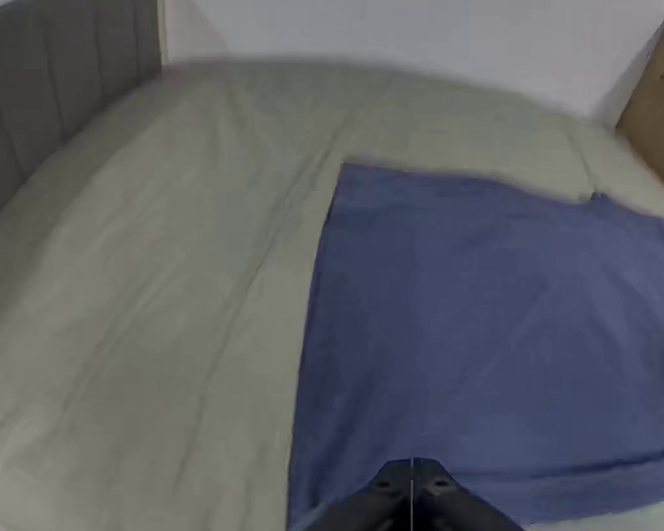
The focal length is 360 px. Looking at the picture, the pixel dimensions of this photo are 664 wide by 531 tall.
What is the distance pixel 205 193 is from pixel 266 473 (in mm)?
359

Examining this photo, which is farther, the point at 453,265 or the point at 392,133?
the point at 392,133

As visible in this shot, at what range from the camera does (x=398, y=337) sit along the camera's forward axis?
1.038 ft

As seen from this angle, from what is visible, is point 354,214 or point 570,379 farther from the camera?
point 354,214

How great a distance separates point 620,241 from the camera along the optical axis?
45.5 centimetres

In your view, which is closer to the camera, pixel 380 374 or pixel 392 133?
pixel 380 374

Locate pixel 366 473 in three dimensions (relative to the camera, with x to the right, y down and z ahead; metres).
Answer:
(0.020, 0.150, 0.232)

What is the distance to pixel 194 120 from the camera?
0.642 m

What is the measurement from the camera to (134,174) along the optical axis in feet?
1.679

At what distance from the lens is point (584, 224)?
0.472 m

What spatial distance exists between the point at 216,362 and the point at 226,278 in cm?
9.5

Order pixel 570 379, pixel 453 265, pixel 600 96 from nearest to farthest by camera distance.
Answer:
pixel 570 379 → pixel 453 265 → pixel 600 96

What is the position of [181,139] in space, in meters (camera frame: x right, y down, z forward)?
(-0.267, -0.221, 0.585)

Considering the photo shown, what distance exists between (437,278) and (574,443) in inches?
8.50

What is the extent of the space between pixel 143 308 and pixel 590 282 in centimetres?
52.0

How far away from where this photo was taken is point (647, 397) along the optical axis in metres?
0.263

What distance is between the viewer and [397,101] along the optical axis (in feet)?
2.450

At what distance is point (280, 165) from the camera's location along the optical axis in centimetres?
51.8

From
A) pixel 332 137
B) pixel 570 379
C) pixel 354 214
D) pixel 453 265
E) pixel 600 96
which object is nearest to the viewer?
pixel 570 379

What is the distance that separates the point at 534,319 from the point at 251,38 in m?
1.085

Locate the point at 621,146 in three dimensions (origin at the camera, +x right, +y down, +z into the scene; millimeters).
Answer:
(840, -403, 817)

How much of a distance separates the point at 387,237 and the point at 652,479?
1.280 ft

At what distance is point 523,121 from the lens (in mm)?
771
